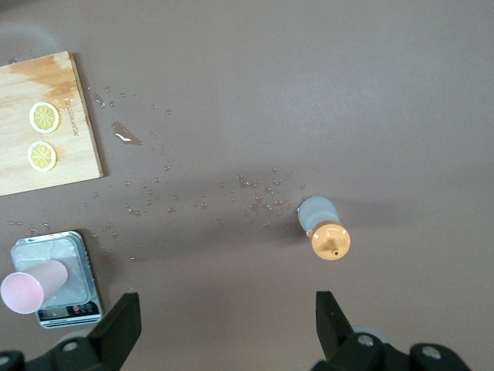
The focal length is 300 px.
> which way to nudge the arm for the bottle, left or right
Right, that's it.
> Along the viewing direction, how far away is the bottle, in cm?
About 48.3 cm.
